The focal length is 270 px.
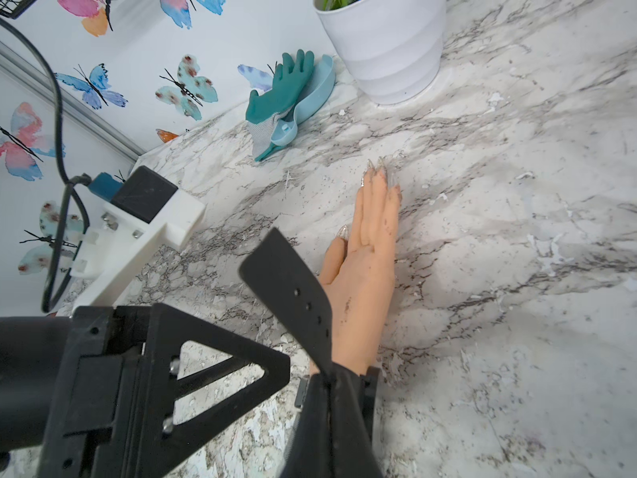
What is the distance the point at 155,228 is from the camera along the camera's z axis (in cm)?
16.2

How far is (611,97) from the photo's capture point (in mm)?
206

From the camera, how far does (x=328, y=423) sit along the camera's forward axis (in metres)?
0.07

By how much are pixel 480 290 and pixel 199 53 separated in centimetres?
59.6

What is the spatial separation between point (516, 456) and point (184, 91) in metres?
0.72

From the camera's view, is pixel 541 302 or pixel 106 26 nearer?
pixel 541 302

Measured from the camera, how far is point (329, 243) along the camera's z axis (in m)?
0.28

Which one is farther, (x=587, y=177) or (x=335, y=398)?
(x=587, y=177)

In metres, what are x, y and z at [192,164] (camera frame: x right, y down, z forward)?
(-0.244, -0.136, 0.524)

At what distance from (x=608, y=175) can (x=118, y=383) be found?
31.2 centimetres

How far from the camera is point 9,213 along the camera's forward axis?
0.54 m

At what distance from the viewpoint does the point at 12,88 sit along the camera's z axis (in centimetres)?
55.8

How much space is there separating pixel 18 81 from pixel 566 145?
92.8 cm

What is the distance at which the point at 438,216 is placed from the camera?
0.768 ft

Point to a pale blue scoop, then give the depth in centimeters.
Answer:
(312,102), 38.0 centimeters

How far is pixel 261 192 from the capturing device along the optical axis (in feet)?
1.23

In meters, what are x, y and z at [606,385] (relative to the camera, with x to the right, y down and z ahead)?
(0.158, 0.075, 0.144)

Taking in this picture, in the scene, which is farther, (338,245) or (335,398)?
(338,245)
